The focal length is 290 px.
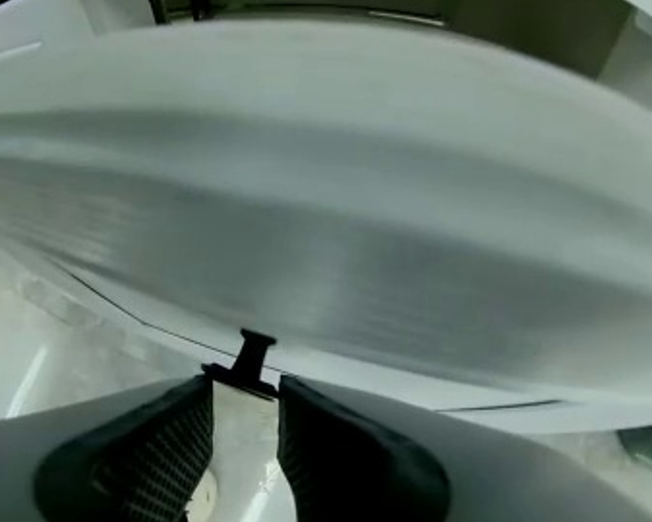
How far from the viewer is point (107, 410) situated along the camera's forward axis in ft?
0.21

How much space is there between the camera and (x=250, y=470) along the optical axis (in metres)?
0.53

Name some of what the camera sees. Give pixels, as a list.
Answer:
- small black handle (252, 358)

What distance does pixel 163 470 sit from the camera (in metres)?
0.07

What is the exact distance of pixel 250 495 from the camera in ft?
1.66

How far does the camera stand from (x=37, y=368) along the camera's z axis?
0.54 m

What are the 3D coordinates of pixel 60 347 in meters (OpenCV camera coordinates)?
(-0.691, 0.255, 0.568)

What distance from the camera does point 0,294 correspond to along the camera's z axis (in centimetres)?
55.5

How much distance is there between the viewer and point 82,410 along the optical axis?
0.06 meters

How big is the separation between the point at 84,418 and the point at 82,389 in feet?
2.61

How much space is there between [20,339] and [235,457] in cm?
70.3

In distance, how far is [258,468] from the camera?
1.735ft

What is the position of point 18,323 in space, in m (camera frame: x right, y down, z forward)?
(-0.874, 0.213, 0.550)
